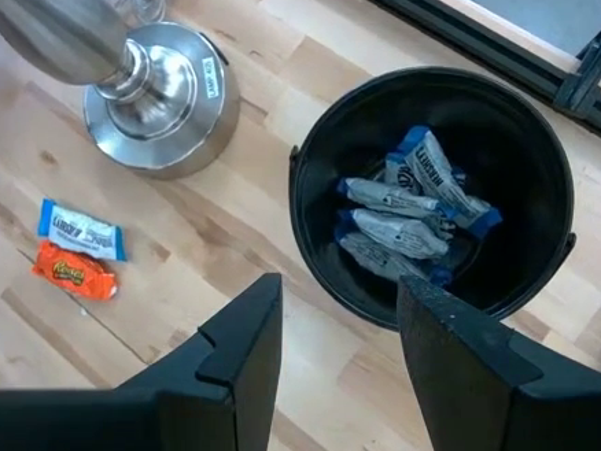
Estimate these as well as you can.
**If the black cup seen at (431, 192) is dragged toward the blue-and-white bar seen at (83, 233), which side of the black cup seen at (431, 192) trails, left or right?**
Right

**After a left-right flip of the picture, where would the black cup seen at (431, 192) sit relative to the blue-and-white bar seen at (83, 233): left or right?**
Left

